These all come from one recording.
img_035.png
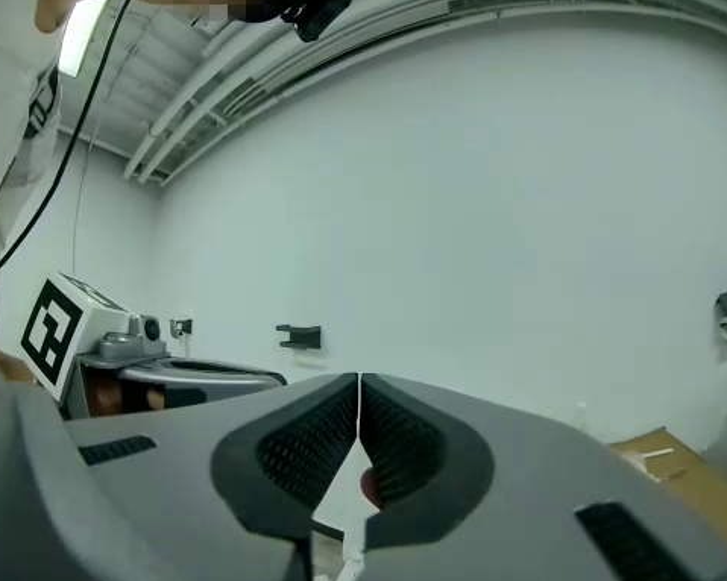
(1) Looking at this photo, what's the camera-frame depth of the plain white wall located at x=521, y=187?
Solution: ~25.1 inches
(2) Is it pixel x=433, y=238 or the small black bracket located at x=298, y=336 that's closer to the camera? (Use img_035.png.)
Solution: pixel x=433, y=238
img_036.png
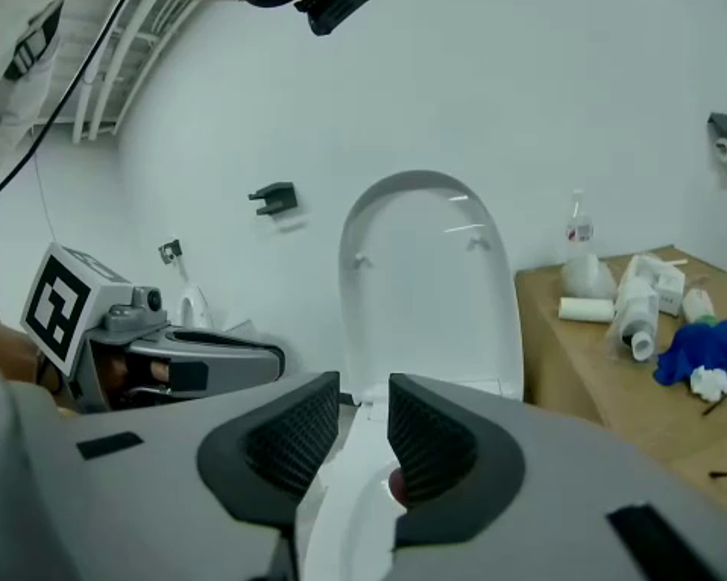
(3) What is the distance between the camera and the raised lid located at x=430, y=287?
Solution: ~19.1 inches
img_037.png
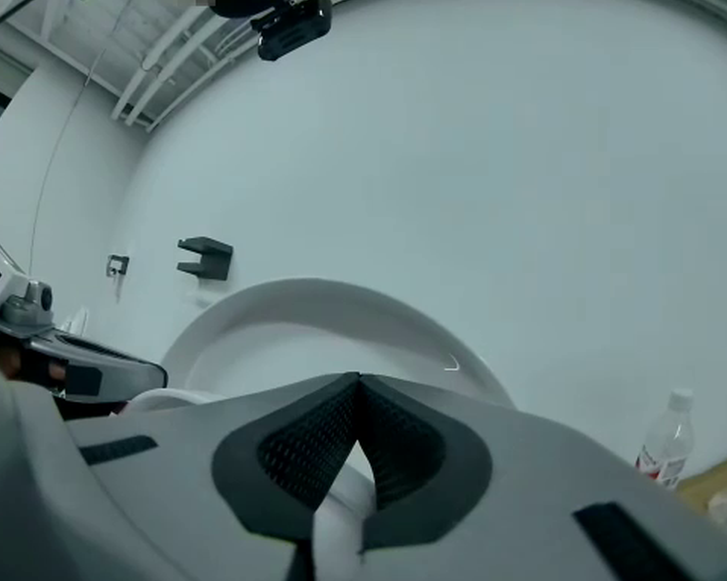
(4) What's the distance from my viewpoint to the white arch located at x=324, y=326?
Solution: ~7.3 inches
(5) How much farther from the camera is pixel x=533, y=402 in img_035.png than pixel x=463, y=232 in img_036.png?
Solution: 6.1 inches
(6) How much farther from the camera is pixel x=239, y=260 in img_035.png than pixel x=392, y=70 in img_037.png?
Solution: 27.9 inches
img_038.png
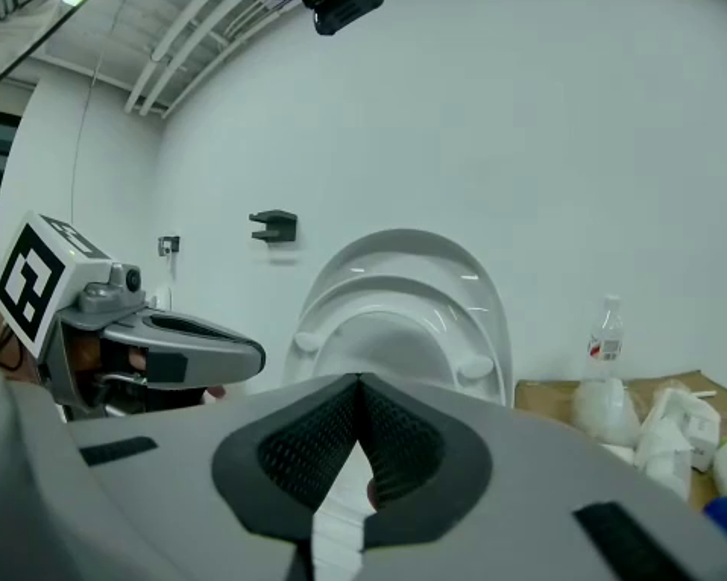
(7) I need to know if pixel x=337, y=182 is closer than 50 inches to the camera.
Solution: yes
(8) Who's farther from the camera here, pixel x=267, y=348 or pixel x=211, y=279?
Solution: pixel x=211, y=279
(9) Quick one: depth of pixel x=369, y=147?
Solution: ~25.2 inches
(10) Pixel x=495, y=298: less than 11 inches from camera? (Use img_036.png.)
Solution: no
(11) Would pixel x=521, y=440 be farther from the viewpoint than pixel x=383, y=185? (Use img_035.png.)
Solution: no
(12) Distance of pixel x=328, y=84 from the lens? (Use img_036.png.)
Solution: ~23.8 inches
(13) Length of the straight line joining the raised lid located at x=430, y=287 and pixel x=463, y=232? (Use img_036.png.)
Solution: ~5.3 inches
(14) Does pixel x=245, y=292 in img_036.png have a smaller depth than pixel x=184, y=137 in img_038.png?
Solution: yes
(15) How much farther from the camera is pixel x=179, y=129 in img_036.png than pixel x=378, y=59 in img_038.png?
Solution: 14.1 inches
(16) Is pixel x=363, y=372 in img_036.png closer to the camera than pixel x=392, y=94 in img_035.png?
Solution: yes
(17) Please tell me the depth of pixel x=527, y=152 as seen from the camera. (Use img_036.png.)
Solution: ~18.9 inches
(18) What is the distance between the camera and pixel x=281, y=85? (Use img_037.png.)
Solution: ~27.2 inches
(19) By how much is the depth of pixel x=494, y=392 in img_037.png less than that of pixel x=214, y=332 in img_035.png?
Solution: 45.0 inches
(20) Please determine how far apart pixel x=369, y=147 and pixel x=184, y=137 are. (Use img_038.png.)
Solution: ~72.5 inches
